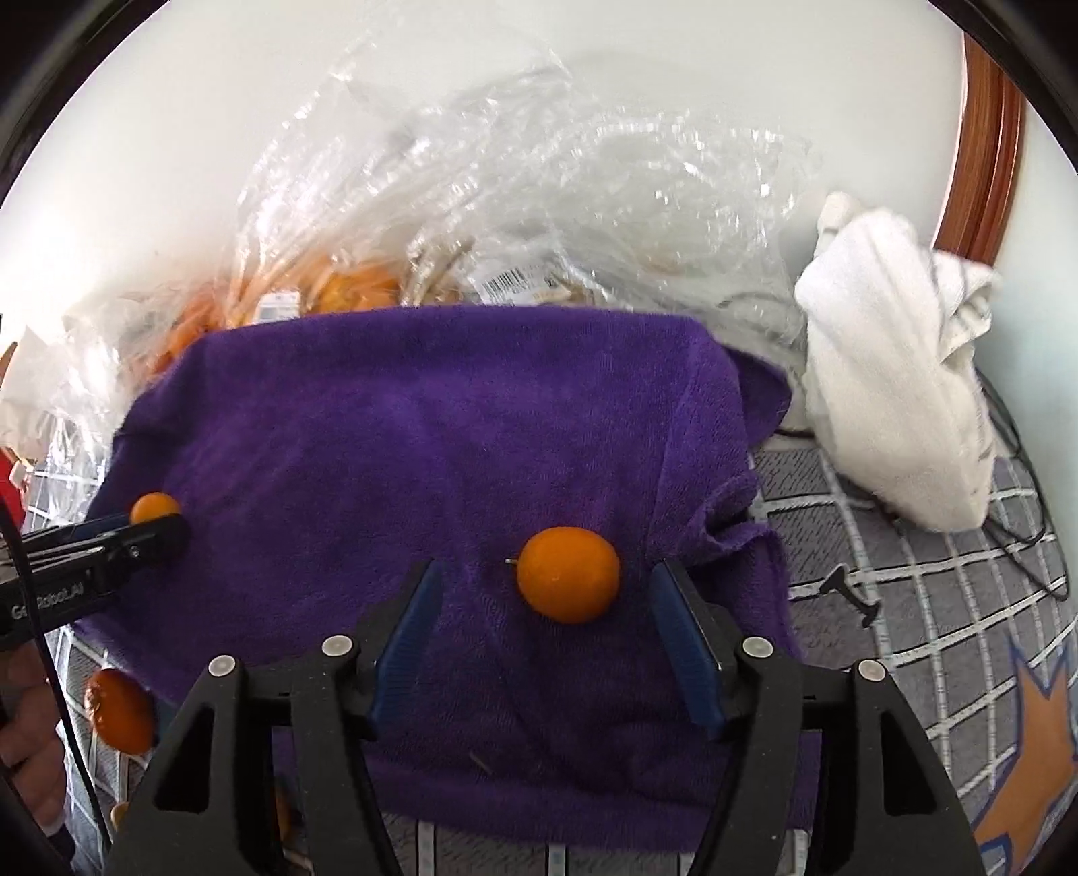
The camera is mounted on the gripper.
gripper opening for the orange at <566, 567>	1.3 inches
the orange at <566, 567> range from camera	4.8 inches
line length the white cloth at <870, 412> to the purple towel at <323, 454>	10.2 inches
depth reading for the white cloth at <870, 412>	5.7 inches
